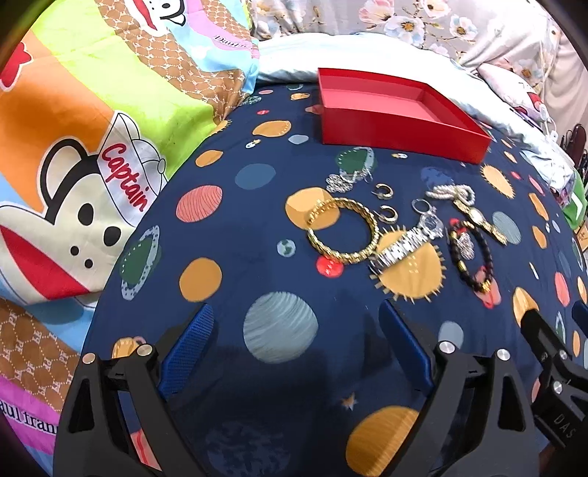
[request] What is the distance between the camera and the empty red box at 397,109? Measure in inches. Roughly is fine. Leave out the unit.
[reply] 13
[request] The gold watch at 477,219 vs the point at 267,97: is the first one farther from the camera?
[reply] No.
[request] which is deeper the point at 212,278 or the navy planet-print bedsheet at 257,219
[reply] navy planet-print bedsheet at 257,219
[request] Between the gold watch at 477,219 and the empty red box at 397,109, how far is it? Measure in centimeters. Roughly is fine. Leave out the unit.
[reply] 26
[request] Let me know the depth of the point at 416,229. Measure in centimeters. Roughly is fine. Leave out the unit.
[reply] 17
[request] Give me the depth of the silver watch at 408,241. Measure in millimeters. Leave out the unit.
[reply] 164
